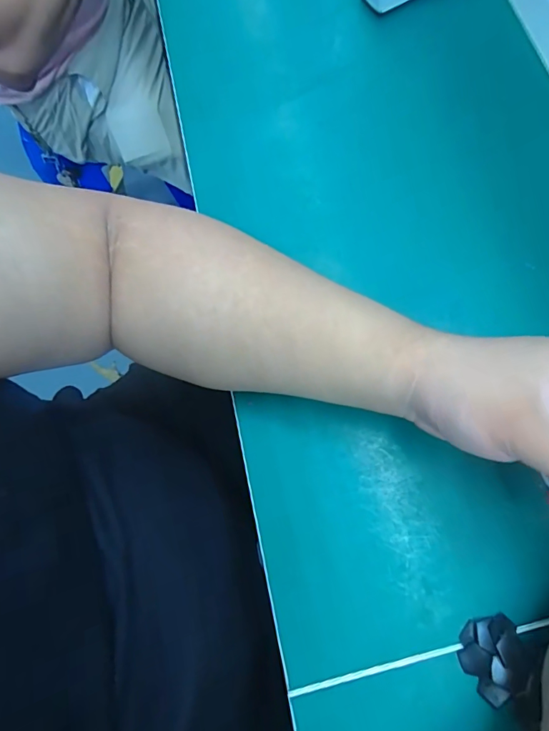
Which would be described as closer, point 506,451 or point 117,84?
point 506,451

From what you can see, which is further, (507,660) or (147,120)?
(147,120)

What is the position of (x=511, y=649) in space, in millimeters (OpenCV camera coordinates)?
(149, 177, 241)

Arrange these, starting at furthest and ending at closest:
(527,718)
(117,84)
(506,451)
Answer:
1. (117,84)
2. (527,718)
3. (506,451)

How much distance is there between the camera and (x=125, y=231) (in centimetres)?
27.3

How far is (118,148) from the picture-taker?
71.9cm

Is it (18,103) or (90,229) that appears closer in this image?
(90,229)

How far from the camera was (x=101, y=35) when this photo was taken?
2.171 feet

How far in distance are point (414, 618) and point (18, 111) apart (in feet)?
2.93

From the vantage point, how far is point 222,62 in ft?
1.51

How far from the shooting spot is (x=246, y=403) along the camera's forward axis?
0.31 metres

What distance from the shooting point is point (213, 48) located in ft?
1.57

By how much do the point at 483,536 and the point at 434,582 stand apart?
4.4cm

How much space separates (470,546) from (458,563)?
0.53 inches

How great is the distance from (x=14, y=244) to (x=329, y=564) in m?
0.26

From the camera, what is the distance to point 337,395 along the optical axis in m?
0.26

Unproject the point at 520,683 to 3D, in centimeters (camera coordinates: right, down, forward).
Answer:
(15.0, 19.2, 23.4)

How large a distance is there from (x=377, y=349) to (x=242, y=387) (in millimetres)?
108

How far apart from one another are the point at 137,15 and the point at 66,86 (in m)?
0.18

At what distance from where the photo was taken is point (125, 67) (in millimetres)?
682

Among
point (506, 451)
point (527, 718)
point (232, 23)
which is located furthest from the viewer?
point (232, 23)

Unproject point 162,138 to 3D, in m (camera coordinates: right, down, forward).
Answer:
(-0.174, -0.369, 0.688)

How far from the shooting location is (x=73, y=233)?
9.92 inches
